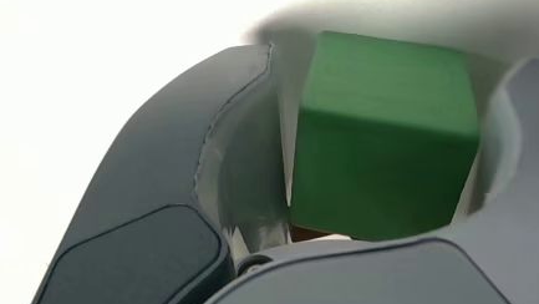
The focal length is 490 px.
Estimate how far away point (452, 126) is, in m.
0.10
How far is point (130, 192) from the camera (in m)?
0.08
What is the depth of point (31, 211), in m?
0.22
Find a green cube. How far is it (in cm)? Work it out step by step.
Position in the image: (384, 135)
Opposite edges: (298, 128), (475, 154)
Span in pixels = sqrt((475 - 298)^2 + (154 - 128)^2) = 179 px
True span ≈ 3.8 cm
Distance = focal length * true span / span in pixels = 490 * 3.8 / 179 = 10.4 cm
